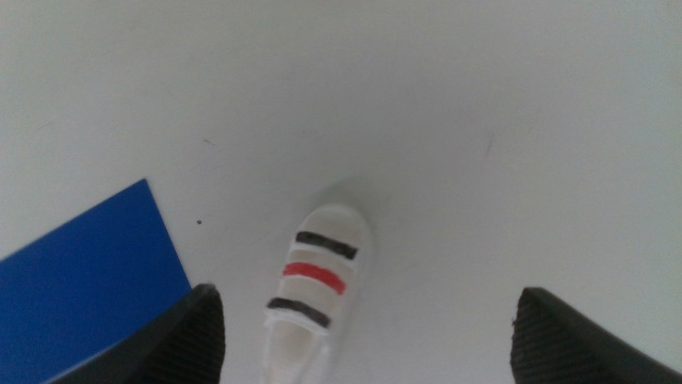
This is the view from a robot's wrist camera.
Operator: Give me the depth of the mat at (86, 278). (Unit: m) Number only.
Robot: 0.363
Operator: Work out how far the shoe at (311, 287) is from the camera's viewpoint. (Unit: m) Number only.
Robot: 0.280
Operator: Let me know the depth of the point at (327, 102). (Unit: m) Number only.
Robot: 0.351
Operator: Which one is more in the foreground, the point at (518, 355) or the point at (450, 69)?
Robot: point at (518, 355)
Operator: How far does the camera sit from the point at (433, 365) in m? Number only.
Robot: 0.303
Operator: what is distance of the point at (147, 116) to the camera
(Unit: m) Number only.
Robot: 0.382
